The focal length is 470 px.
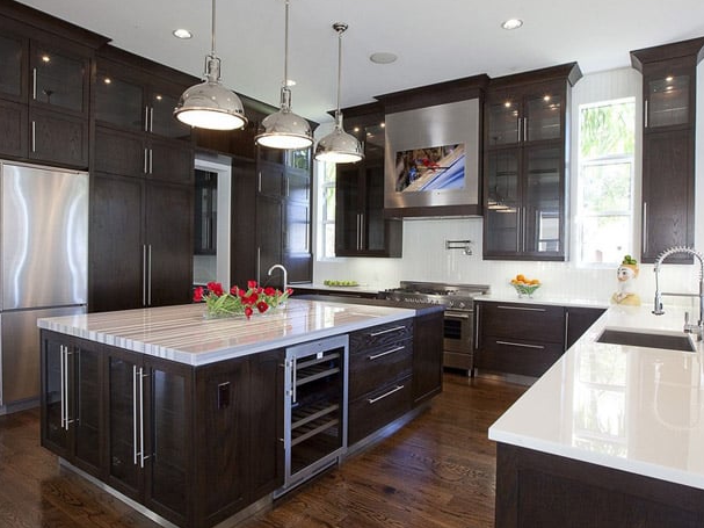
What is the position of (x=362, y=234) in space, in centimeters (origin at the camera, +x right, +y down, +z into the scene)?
(13, -37, 607)

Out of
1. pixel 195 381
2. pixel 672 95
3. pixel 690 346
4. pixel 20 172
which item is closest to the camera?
pixel 195 381

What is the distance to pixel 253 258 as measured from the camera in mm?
5867

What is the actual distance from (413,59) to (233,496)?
13.1 feet

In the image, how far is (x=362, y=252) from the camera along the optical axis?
6088 millimetres

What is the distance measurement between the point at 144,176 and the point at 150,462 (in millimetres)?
3141

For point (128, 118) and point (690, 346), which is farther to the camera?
point (128, 118)

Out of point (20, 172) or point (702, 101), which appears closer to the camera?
point (20, 172)

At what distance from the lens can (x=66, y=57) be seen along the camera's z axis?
387cm

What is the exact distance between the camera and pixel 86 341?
232 centimetres

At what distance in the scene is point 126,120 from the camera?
14.2 feet

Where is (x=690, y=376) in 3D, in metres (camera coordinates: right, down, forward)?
(1.17, 0.39, 1.66)

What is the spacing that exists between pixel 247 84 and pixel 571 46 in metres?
3.24

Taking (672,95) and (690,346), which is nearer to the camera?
(690,346)

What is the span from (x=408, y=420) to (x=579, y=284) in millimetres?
2499

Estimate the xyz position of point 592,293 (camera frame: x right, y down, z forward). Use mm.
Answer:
(2423, 294, 4817)

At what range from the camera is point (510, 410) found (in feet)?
4.23

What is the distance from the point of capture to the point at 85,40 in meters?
3.93

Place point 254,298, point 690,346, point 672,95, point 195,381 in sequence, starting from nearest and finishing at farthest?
point 195,381, point 690,346, point 254,298, point 672,95

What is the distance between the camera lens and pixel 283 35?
13.0 ft

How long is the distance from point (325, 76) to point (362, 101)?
1045mm

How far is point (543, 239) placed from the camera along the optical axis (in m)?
4.82

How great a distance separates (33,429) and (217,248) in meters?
3.05
